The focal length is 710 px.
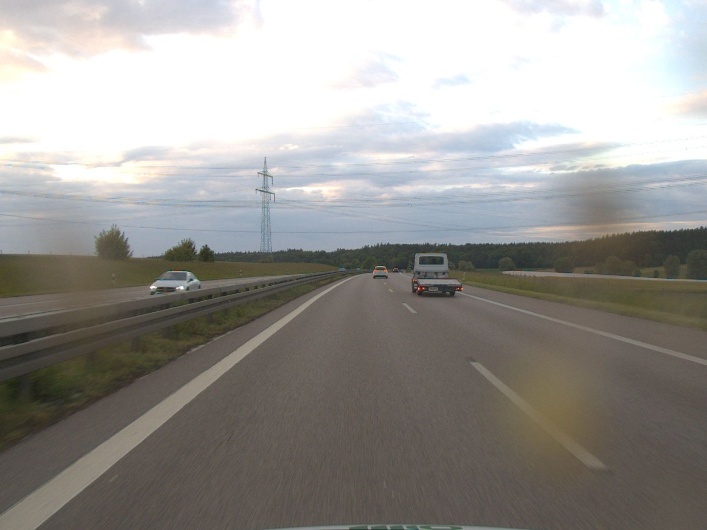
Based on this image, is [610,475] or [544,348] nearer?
[610,475]

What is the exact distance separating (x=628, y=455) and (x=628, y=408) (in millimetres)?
2035

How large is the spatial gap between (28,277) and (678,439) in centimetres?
5138

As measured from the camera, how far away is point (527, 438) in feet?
21.2

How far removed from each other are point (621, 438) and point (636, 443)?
0.57ft

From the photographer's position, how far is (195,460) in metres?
5.65

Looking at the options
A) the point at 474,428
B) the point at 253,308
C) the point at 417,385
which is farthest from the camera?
the point at 253,308

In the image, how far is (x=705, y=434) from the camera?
666 centimetres

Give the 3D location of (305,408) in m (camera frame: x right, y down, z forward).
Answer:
(-0.51, 1.48, 7.75)

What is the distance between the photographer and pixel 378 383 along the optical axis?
950cm

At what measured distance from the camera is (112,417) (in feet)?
24.0

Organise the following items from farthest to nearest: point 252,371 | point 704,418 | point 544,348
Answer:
point 544,348
point 252,371
point 704,418

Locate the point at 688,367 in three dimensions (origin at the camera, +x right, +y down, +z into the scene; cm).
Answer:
(522, 152, 1103)

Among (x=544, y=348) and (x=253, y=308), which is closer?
(x=544, y=348)

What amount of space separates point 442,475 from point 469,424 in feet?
5.76

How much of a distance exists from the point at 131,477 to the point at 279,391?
3.59 m

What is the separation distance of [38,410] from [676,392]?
733 centimetres

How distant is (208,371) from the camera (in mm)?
10345

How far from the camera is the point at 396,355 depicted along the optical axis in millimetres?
12371

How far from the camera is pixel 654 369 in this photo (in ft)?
35.6

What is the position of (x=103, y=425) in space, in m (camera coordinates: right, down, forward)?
(-2.38, 1.45, 6.84)

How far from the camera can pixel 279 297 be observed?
31.4 meters

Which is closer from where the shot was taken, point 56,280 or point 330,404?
point 330,404
